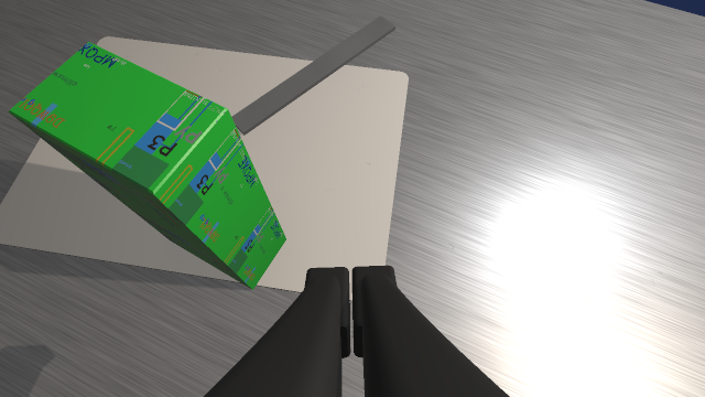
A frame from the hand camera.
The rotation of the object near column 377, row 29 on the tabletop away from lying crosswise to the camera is 43°.
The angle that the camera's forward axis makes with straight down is 26°.
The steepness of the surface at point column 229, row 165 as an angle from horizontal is 90°.
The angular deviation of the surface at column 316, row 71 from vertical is 90°.
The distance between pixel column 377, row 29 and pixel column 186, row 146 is 30.9 cm.
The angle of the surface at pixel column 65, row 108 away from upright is 90°.
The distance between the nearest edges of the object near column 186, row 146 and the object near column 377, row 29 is 6.5 cm.
